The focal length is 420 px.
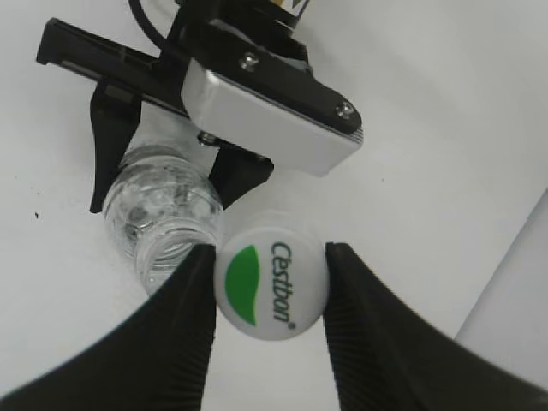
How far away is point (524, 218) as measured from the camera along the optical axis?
43.6 cm

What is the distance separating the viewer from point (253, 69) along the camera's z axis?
14.3 centimetres

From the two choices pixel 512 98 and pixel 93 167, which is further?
pixel 512 98

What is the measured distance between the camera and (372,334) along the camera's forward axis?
7.6 centimetres

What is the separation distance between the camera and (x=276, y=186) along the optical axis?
0.34 meters

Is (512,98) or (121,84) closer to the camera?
(121,84)

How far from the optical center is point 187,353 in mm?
86

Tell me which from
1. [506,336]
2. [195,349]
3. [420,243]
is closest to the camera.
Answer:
[195,349]

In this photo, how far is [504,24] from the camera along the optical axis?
0.40 meters

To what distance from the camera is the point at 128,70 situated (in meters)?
0.20

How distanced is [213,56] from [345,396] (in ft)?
0.35

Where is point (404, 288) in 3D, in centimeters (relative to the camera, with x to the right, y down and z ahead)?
(12.1, 9.3, 39.6)

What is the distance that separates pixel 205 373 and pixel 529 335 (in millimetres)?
481

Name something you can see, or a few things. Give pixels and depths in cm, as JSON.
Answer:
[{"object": "cap", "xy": [271, 287], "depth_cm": 9.8}, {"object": "open bottle", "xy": [166, 218], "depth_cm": 18.4}]

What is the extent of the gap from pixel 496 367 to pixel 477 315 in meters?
0.43

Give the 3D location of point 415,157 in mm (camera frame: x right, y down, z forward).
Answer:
(126, -29, 381)

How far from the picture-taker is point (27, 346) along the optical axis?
291mm

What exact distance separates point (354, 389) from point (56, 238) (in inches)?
10.20
